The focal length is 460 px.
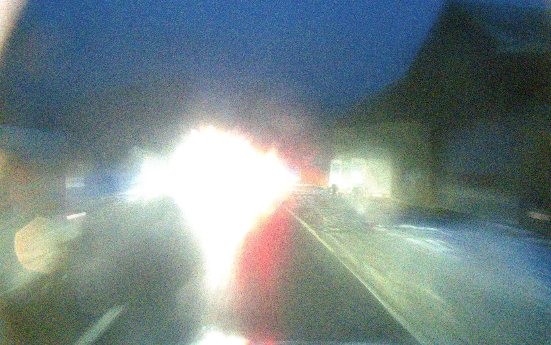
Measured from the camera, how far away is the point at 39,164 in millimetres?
5111

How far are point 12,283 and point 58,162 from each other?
5.44ft

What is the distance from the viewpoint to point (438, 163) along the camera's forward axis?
2302cm

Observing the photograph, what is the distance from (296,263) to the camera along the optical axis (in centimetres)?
789

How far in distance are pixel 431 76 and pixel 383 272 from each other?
722 inches

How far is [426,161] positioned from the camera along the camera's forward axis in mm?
23378

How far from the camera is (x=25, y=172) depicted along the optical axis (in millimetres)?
4826

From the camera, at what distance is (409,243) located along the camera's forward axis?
9238mm

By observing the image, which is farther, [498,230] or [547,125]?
[547,125]

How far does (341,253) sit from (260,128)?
147ft

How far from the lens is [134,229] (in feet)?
29.7

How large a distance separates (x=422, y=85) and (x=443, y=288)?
19.7 meters

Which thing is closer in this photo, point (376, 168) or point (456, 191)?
point (456, 191)

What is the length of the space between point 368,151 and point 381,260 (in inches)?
973

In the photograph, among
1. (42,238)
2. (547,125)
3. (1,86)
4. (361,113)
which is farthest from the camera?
(361,113)

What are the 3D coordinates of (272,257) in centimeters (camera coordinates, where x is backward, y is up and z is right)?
(-833, -150, -14)

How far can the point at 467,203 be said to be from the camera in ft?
68.5

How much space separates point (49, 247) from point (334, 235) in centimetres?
660

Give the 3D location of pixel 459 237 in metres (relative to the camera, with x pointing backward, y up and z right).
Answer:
(-10.35, -1.44, 4.01)

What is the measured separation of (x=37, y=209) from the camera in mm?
5024

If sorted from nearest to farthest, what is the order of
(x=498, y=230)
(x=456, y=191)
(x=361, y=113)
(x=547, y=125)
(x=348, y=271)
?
(x=348, y=271) → (x=498, y=230) → (x=547, y=125) → (x=456, y=191) → (x=361, y=113)

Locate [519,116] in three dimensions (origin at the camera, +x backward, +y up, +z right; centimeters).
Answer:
(-1742, 189, 900)

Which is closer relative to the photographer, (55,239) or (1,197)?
(1,197)
